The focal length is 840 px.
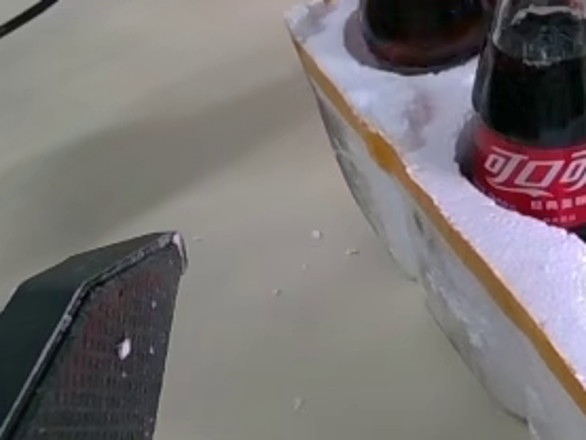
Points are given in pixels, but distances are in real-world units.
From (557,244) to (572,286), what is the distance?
0.053 feet

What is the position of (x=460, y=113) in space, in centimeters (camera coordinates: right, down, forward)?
(5.9, -3.7, 28.8)

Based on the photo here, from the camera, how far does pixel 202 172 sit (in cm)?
44.4

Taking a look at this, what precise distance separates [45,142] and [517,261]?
0.34 metres

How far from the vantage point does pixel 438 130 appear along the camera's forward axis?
0.28 meters

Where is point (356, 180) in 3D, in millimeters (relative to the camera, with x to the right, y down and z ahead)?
(28, -17, 354)

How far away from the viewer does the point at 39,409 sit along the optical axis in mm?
65

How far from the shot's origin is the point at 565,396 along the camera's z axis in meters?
0.23

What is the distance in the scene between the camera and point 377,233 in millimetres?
382

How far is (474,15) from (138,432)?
0.826 ft

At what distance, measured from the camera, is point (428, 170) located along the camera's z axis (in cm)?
27.0

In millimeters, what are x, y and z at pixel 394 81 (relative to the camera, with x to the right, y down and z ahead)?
(38, -52, 308)

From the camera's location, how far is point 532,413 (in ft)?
0.88

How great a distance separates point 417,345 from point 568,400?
0.11 m

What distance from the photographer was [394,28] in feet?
1.00

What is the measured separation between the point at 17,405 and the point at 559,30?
0.655ft

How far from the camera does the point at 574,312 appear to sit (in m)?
0.22

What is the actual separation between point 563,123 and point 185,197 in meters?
0.24
